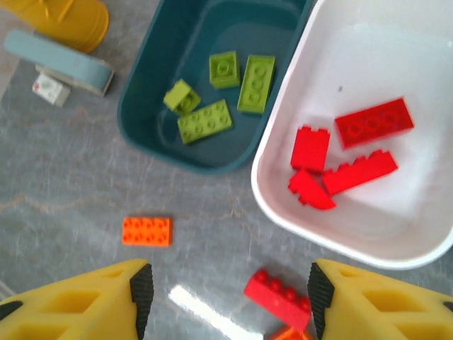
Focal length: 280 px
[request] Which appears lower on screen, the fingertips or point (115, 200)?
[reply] The fingertips
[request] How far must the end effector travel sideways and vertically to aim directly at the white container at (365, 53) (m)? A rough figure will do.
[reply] Right 0.15 metres, then up 0.05 metres
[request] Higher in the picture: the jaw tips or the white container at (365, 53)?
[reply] The white container at (365, 53)
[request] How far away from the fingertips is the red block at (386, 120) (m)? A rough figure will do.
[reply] 0.24 metres
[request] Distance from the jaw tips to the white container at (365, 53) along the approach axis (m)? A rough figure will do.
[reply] 0.25 metres
